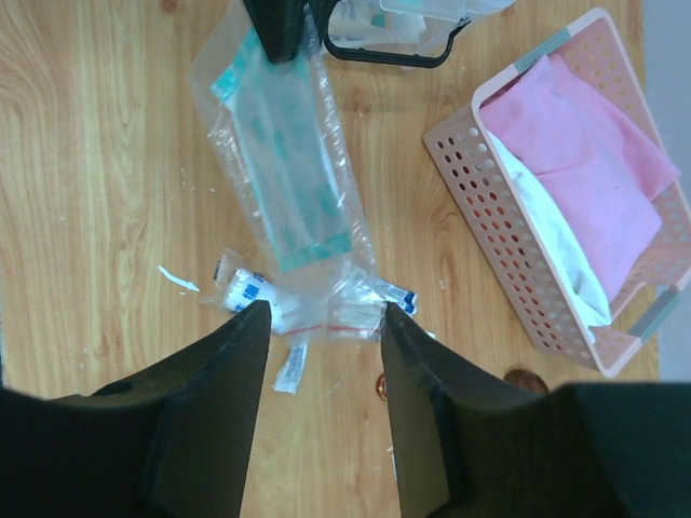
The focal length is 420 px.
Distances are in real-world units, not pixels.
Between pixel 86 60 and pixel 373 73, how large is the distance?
231 mm

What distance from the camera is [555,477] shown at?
0.121ft

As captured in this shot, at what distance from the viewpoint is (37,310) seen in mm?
278

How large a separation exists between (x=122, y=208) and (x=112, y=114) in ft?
0.222

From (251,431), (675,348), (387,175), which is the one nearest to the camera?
(251,431)

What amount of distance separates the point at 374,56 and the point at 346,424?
0.992ft

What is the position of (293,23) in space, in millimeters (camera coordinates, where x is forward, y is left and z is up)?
(126, 15, 70)

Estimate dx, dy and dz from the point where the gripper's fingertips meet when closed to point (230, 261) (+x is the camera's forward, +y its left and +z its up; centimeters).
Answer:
(17.1, 7.9, 1.5)

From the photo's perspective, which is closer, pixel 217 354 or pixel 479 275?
pixel 217 354

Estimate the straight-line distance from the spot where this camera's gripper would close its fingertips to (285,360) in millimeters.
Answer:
213

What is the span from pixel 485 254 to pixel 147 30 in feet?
1.183

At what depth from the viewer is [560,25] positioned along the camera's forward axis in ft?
1.611

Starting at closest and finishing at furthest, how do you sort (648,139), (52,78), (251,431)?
1. (251,431)
2. (52,78)
3. (648,139)

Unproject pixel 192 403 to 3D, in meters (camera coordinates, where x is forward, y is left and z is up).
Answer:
(0.075, 0.027, -0.026)

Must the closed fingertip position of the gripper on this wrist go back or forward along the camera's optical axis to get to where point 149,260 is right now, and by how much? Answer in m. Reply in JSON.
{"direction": "forward", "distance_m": 0.158}

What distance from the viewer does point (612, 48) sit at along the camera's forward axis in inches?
16.08

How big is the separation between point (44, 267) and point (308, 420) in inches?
9.03

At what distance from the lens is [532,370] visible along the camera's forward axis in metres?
0.465

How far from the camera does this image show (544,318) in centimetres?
41.5

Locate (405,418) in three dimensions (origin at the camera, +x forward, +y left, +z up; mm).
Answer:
(95, -14, -37)

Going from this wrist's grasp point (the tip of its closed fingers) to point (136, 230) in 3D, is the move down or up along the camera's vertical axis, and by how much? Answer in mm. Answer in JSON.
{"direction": "up", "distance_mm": 38}

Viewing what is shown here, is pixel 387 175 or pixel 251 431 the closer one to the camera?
pixel 251 431

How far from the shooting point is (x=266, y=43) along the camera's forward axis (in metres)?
0.138

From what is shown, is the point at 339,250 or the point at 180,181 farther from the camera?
the point at 180,181

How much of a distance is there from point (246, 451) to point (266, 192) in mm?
103

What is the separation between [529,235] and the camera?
362 millimetres

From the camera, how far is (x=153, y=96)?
1.016 ft
